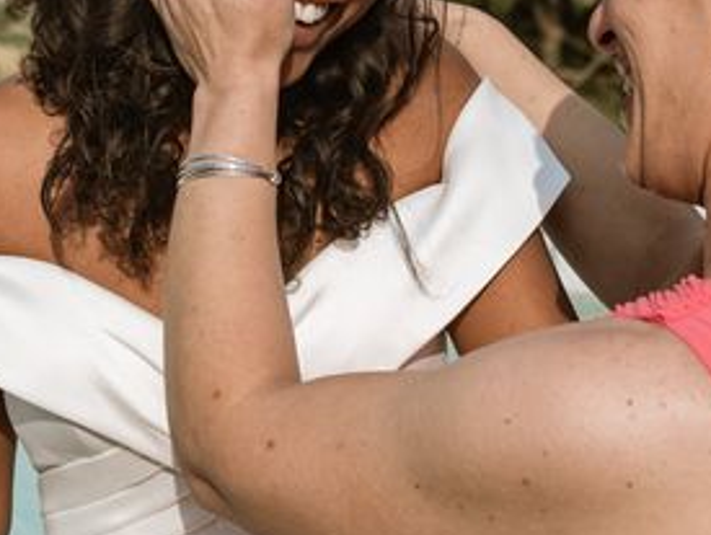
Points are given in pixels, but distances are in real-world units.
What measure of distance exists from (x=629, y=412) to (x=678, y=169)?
37 cm

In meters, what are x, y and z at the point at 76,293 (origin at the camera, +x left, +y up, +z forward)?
(0.34, -0.03, 2.48)

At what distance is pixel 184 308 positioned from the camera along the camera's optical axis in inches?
78.4

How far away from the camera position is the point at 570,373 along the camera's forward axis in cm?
176

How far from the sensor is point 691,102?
198 cm

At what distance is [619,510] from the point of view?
69.3 inches

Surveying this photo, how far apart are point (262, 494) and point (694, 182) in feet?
1.77

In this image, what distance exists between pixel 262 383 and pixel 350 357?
0.55 m

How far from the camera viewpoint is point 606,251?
2713 mm

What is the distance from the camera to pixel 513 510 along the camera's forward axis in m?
1.79

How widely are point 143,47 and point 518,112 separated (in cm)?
51

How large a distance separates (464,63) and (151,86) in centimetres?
44

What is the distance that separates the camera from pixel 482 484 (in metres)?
1.79

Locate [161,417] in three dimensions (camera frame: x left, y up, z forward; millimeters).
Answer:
(233, -179, 2435)

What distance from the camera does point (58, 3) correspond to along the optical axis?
8.95 ft

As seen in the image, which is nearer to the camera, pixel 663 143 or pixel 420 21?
pixel 663 143

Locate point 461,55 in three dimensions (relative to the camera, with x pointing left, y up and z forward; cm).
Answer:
(-15, 30, 280)

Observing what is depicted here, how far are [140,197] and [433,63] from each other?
457 millimetres

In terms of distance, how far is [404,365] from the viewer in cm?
252

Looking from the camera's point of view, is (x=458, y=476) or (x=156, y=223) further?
(x=156, y=223)

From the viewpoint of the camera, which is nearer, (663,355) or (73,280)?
(663,355)
